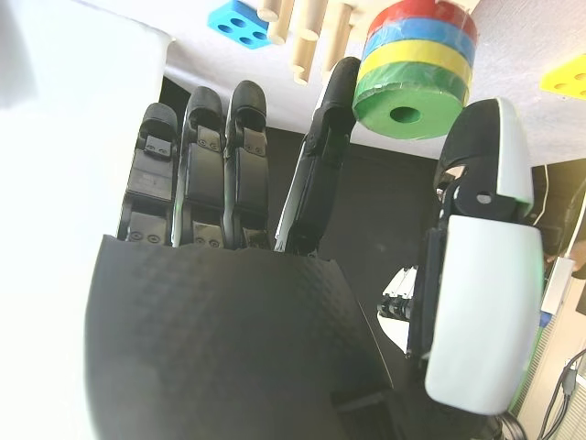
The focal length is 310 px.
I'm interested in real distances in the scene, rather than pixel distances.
What's the length of the vector from the point at x=391, y=314 to the point at x=263, y=46?
317 mm
what depth is the point at x=146, y=41 at
291 mm
Can you tell how far the point at x=391, y=314 is from the camera?
376 mm
